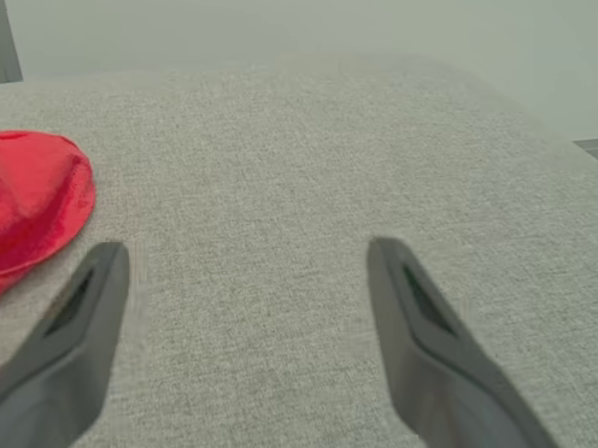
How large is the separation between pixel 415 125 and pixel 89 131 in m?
0.20

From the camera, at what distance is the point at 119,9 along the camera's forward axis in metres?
0.69

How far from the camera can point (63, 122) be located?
0.36 m

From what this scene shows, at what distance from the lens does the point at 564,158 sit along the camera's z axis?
38.3 centimetres

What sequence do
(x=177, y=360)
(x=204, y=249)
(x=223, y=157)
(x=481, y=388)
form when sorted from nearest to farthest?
(x=481, y=388)
(x=177, y=360)
(x=204, y=249)
(x=223, y=157)

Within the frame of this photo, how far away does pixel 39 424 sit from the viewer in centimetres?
7.0

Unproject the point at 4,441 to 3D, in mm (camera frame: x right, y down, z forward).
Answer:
(-34, 25, 65)

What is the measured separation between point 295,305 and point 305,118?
0.559 feet

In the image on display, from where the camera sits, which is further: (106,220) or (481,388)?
(106,220)

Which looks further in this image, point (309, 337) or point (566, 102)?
point (566, 102)

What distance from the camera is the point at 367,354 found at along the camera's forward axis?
234 millimetres

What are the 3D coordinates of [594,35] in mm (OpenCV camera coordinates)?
(426, -274, 907)

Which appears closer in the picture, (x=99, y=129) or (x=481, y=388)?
(x=481, y=388)

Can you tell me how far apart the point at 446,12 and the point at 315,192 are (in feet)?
1.97

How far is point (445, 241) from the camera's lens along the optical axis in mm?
294

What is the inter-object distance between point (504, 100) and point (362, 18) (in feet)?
1.25

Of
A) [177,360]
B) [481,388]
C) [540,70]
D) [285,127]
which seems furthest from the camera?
[540,70]

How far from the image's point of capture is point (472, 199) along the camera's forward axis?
327mm

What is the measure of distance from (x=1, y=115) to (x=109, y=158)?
10.1 centimetres

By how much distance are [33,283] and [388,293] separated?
19.0 cm

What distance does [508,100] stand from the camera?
1.511ft

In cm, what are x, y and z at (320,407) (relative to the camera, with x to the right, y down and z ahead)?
(0.7, 6.5, 21.3)

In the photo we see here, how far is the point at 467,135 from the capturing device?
1.274ft
